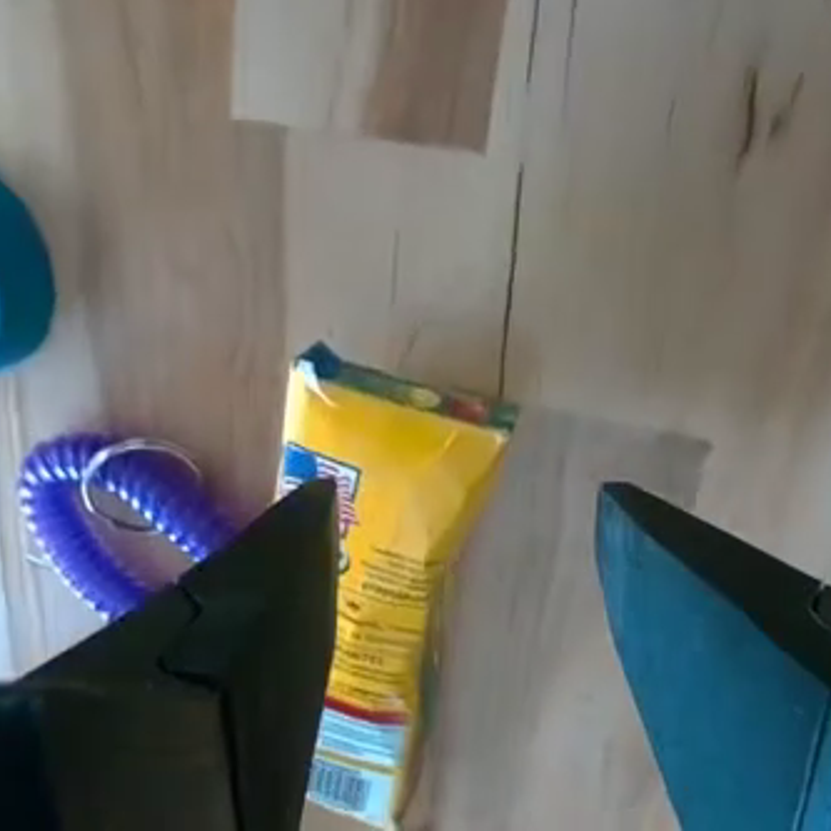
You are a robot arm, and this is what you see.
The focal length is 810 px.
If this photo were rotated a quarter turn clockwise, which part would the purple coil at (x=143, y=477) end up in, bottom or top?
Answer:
Top.
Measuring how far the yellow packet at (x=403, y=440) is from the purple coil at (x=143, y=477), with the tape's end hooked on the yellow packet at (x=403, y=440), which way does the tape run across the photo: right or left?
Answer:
Left.
